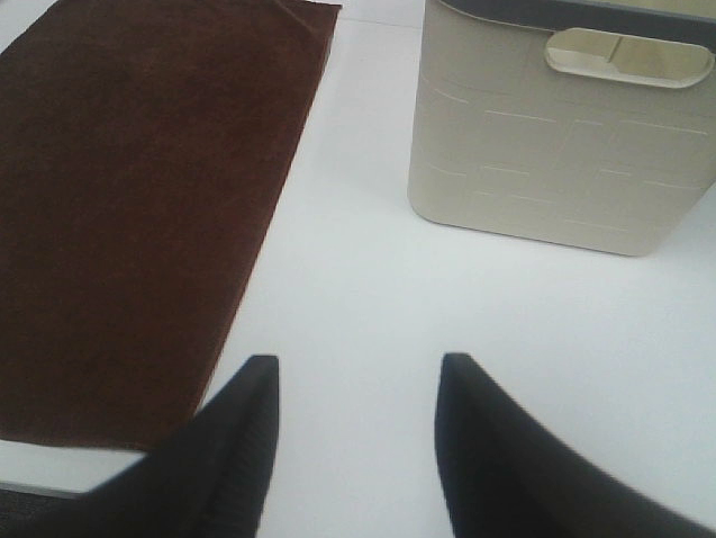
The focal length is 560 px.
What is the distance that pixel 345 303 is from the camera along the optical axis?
424 millimetres

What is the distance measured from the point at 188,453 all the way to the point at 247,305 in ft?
1.12

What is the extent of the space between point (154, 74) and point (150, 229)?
0.21 metres

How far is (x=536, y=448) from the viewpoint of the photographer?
0.08 meters

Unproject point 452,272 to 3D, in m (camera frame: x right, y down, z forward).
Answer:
(0.075, 0.003, 0.446)

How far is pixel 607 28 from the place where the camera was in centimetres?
29.7

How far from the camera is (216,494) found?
0.07 metres

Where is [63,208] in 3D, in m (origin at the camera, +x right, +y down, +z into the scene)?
(-0.239, -0.049, 0.460)

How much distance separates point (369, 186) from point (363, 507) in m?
0.27

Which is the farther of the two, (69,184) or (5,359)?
(69,184)

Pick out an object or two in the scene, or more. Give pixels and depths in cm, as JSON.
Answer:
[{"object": "towel", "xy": [135, 190], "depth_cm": 47.7}, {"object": "cream basket", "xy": [561, 134], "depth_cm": 36.4}]

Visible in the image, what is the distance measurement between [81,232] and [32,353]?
10.6cm

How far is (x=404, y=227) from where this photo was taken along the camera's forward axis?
1.548 feet

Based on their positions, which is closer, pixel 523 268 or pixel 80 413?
pixel 80 413

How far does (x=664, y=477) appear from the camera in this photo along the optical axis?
1.182ft

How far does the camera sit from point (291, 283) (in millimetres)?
432

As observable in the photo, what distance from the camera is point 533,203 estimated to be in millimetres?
425

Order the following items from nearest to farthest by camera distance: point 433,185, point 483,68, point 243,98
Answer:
point 483,68, point 433,185, point 243,98
